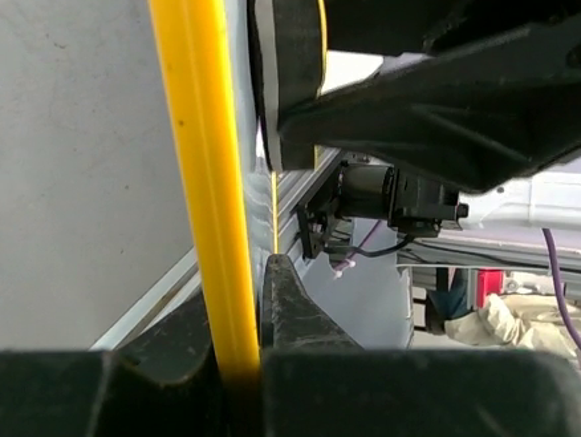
Question: Let me know the depth of the spot at [33, 35]. Use inches.
Answer: 9in

Question: Which is more close to camera, the spot at [296, 249] or the spot at [169, 174]?
Answer: the spot at [169, 174]

Question: Next: the spot at [307, 68] or the spot at [395, 44], which is closer to the camera?
Answer: the spot at [307, 68]

Question: Check whether the spot at [460, 129] lies at a greater depth than the spot at [292, 28].
Answer: yep

Question: dist the spot at [292, 28] to the spot at [395, 44]? Use inches.
Answer: 3in

Question: how far between the spot at [296, 249] and the spot at [33, 35]
Use inches.
Answer: 13in

